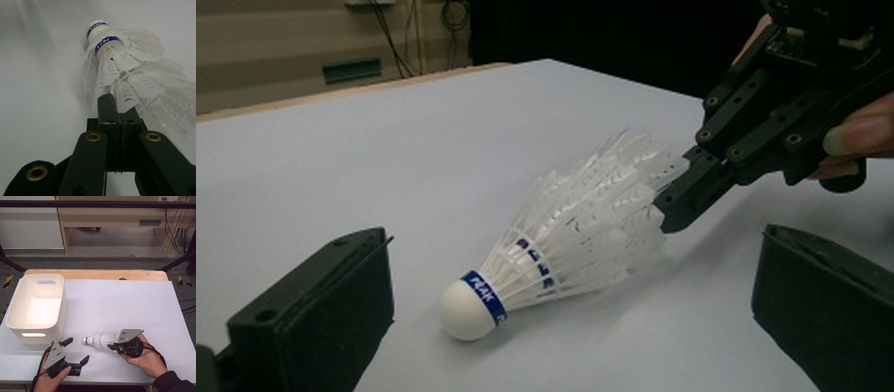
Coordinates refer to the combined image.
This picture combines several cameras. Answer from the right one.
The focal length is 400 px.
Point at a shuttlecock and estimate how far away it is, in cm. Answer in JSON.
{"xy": [573, 242], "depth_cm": 16.9}
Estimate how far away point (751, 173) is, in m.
0.18
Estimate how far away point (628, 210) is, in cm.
17.6
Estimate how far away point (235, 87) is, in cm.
121.0
